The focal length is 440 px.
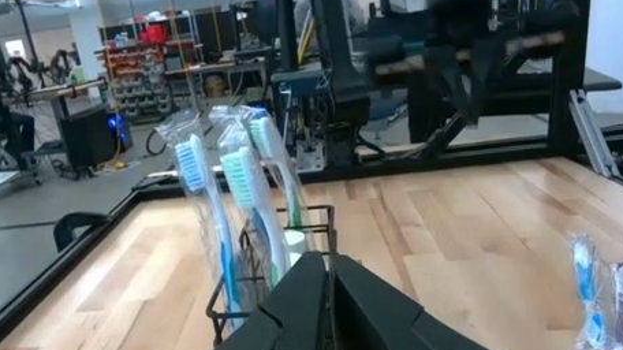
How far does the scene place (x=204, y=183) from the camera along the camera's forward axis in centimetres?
25.6

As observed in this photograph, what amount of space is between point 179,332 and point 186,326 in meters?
0.01

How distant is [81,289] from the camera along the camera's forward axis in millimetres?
486

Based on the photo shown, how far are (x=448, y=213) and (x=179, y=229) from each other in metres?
0.36

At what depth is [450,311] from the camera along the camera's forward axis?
391mm

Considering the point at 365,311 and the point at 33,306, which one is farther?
the point at 33,306

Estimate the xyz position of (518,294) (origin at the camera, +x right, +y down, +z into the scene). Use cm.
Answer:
(18.5, 10.8, 40.2)

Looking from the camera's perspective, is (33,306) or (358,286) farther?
(33,306)

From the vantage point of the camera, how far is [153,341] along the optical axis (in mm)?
389

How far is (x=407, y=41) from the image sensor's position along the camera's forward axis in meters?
0.45

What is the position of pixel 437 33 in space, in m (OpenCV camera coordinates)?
(0.118, -0.132, 0.428)

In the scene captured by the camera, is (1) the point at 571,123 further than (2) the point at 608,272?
Yes

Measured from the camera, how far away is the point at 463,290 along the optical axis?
0.42 m

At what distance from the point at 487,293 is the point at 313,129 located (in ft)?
1.39

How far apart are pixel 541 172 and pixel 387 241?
0.972 ft

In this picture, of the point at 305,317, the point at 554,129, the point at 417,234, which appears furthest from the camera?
the point at 554,129

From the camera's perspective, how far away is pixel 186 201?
713 millimetres

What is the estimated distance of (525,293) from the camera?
0.40m

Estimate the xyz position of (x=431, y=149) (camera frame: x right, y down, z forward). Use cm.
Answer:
(19.5, -4.1, 74.3)

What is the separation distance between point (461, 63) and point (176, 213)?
45.2cm

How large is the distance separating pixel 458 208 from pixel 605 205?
166 millimetres

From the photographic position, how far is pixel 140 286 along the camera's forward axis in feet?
1.57

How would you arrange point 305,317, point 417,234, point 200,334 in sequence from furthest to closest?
point 417,234 > point 200,334 > point 305,317
